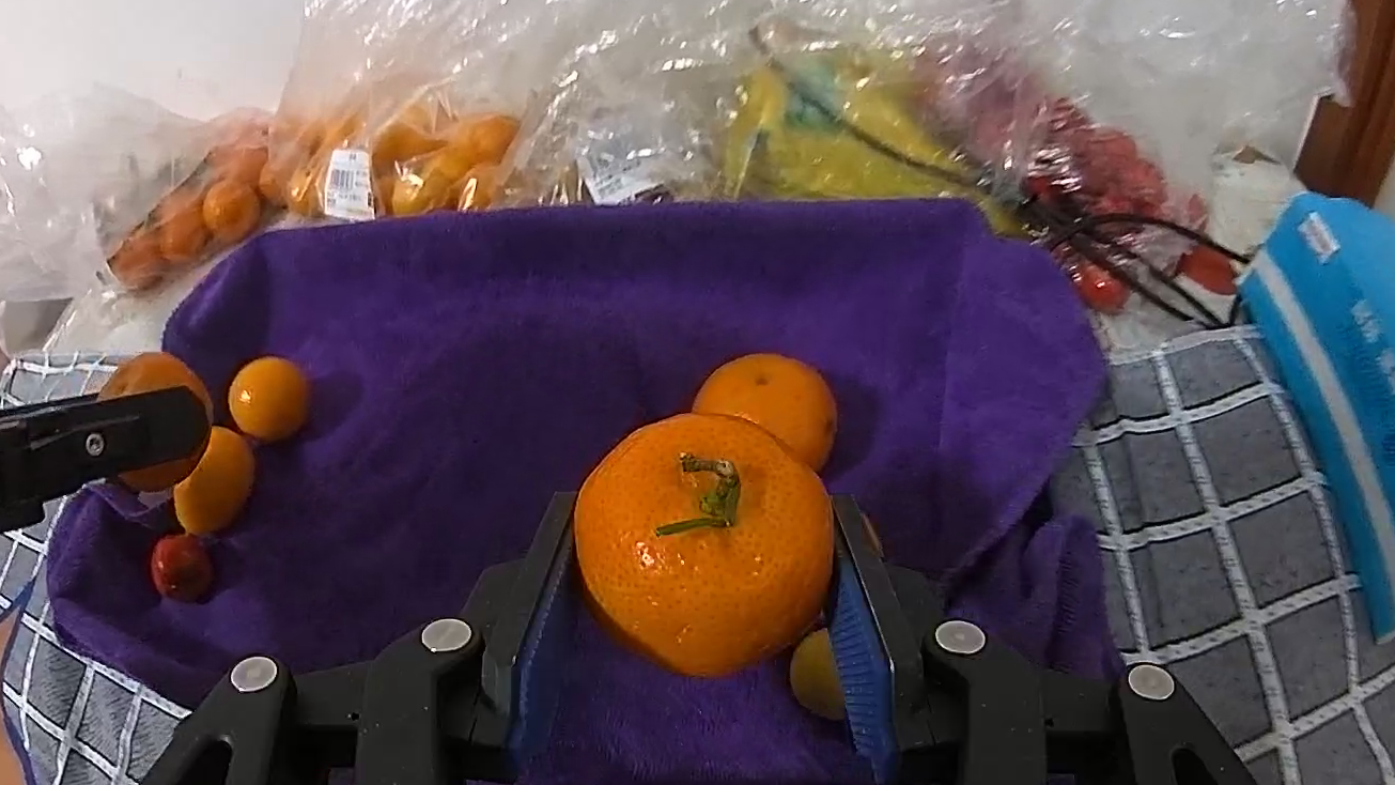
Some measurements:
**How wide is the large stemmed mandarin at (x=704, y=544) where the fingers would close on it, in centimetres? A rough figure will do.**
4

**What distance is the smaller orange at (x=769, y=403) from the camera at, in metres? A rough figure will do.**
0.18

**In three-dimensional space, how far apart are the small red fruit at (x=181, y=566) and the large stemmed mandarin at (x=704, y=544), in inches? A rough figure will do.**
8

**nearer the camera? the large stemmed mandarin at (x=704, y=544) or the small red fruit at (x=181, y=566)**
large stemmed mandarin

